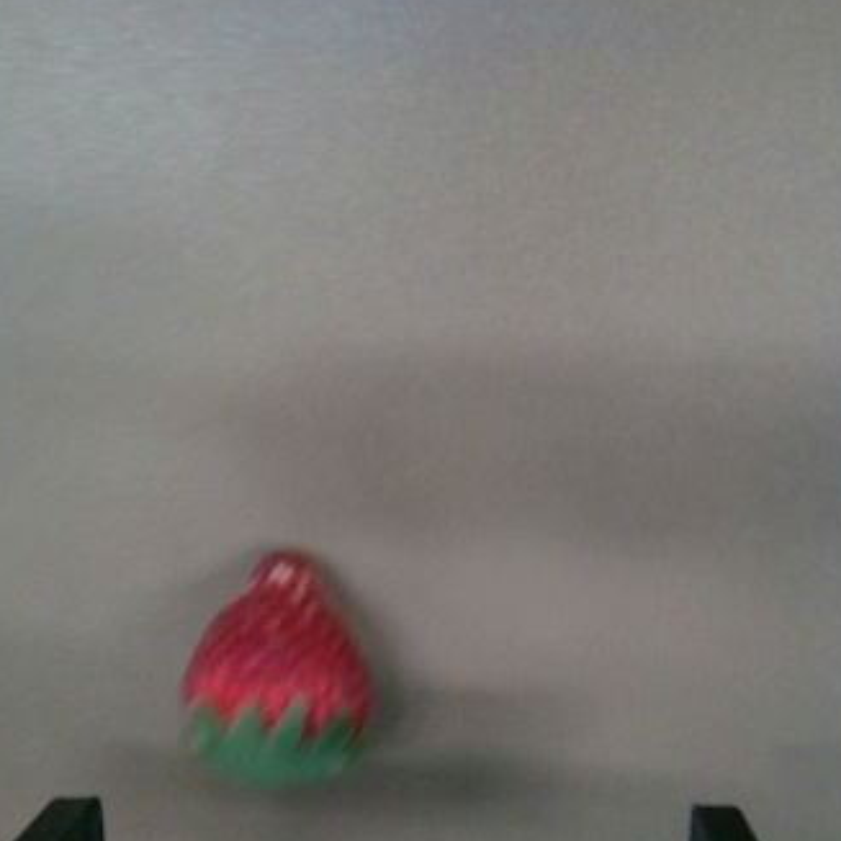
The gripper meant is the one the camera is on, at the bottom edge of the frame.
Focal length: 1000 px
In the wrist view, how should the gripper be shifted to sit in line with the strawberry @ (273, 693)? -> 0.8in left, then 1.0in up.
